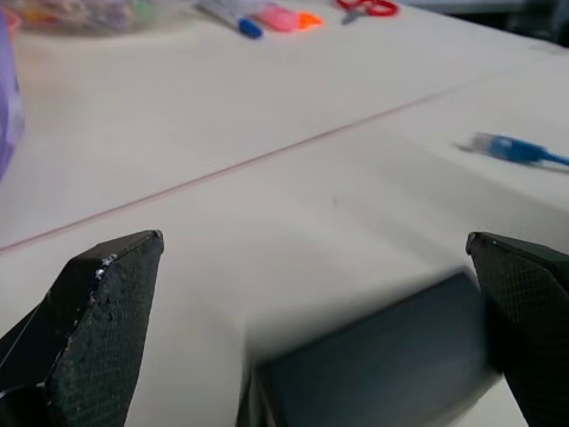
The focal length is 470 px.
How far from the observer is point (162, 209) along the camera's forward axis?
190 mm

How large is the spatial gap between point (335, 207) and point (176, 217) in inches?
2.68

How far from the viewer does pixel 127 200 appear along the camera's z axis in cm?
19.2

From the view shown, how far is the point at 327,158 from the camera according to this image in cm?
24.7

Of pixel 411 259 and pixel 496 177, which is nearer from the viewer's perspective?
pixel 411 259

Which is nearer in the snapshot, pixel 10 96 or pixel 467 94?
pixel 10 96

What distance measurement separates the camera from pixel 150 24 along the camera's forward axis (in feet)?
1.331

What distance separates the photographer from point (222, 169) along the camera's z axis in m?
0.223

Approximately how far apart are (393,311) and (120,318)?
1.91 inches

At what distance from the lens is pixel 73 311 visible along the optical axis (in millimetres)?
65

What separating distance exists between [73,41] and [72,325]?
0.353 metres

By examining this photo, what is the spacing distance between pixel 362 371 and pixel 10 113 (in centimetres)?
19.6

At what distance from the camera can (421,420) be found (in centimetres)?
7.9

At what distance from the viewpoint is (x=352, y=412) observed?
0.254ft

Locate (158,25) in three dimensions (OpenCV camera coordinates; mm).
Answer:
(-113, -170, 418)

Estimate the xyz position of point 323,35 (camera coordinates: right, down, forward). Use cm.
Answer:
(3.9, -18.2, 47.7)

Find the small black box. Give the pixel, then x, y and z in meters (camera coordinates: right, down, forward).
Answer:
(368, 382), at (0.014, 0.029, 0.080)

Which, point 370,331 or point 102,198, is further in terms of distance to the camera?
point 102,198
